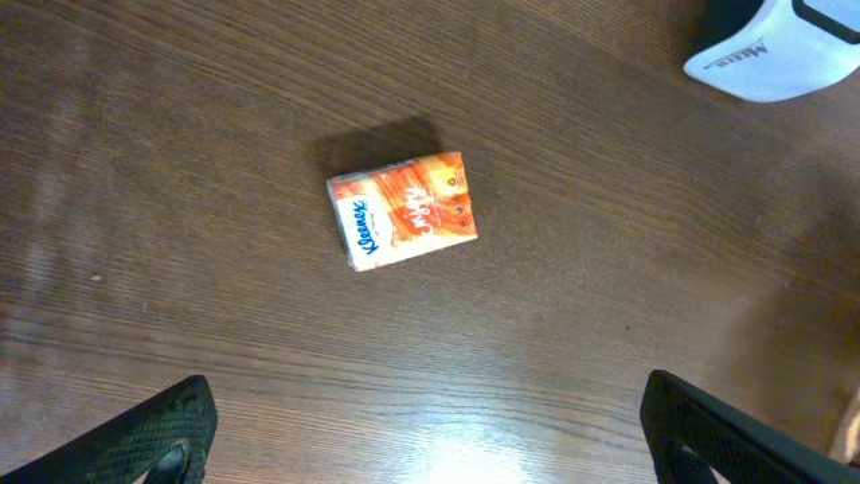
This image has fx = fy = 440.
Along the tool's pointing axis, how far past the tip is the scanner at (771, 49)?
Around 21.6 centimeters to go.

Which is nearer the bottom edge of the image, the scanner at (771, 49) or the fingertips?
The fingertips are nearer the bottom of the image than the scanner at (771, 49).

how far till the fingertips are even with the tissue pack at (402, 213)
Looks like 15.3 centimeters.

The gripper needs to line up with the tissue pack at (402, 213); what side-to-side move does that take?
1.5 centimeters left, more or less.

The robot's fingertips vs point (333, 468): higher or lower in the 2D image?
In the 2D image, the robot's fingertips appear higher than point (333, 468).

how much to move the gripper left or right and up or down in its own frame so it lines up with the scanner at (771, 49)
Move 20.7 centimeters right and 6.2 centimeters up.

